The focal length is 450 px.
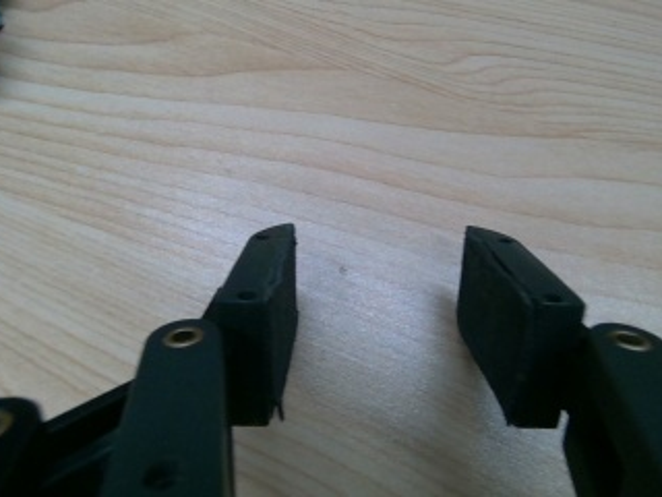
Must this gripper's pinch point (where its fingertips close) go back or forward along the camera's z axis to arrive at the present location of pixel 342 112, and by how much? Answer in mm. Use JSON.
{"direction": "forward", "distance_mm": 31}

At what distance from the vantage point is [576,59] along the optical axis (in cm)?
15.6

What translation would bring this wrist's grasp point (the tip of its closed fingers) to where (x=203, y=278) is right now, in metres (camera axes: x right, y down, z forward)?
(-0.044, 0.001, 0.002)

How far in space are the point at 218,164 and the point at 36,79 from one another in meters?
0.08

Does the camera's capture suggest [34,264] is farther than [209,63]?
No

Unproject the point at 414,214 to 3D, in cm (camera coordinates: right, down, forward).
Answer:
(2.3, -0.9, 12.4)

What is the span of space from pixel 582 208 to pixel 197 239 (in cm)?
10.6

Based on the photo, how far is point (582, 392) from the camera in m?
0.07

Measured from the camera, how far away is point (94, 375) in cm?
10.3

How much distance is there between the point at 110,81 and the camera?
15.2cm

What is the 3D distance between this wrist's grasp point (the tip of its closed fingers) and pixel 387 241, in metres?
0.01

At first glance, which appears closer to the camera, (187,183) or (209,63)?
(187,183)

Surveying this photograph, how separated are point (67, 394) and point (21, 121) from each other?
93 millimetres

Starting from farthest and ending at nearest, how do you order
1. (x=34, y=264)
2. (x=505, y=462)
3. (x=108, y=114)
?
(x=108, y=114), (x=34, y=264), (x=505, y=462)

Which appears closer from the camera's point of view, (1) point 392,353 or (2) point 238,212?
(1) point 392,353

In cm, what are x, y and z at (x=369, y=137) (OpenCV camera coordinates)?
(1.2, -3.4, 13.8)

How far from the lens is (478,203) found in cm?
12.5

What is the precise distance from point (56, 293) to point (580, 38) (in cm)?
18.9

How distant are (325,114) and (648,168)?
99mm

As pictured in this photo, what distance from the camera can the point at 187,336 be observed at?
0.216 ft

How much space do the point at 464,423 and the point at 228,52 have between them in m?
0.14

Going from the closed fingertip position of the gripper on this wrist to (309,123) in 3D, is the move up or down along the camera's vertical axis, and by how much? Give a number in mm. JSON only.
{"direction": "up", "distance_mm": 46}

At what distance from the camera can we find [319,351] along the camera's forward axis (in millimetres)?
105

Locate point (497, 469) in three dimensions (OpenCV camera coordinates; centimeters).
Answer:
(3.4, 4.5, 9.1)

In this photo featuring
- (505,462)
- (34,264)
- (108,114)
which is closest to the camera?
(505,462)

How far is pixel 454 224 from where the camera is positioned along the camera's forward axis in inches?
4.79

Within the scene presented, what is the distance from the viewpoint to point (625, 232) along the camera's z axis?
12.0 centimetres
